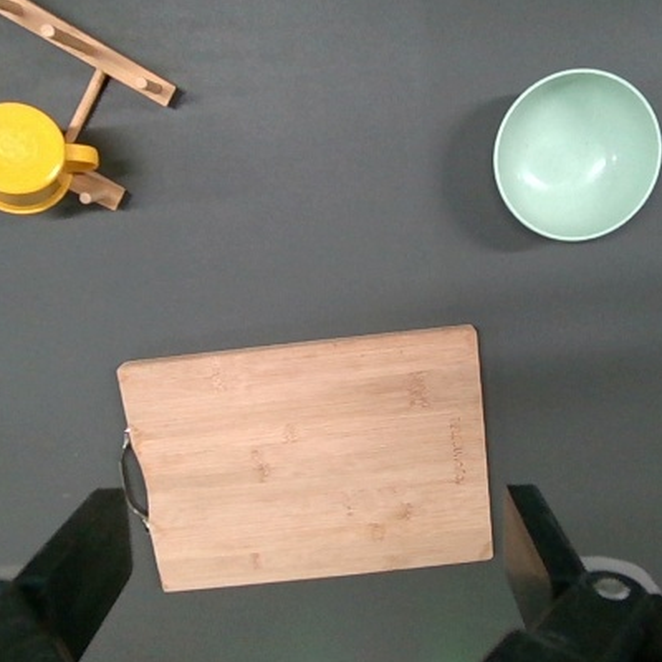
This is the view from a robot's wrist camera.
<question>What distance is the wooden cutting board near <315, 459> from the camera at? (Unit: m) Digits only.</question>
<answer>0.60</answer>
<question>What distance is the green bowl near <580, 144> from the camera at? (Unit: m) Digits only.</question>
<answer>0.55</answer>
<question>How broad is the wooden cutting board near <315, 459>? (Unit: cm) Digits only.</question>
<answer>32</answer>
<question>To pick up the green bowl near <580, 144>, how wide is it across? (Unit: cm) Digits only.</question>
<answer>14</answer>
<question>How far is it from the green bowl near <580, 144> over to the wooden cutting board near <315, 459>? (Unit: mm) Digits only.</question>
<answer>370</answer>
